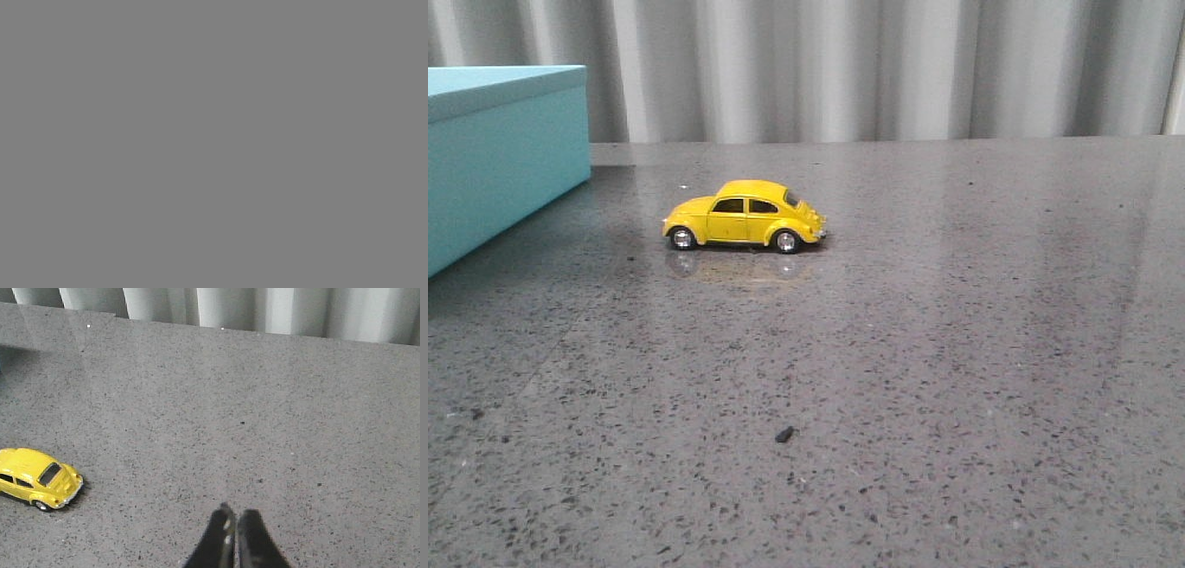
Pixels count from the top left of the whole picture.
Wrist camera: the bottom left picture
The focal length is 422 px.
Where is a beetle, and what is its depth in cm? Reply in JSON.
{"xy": [30, 477], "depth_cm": 40.3}
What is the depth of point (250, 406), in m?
0.528
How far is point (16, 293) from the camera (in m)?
0.745
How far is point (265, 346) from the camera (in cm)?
63.2
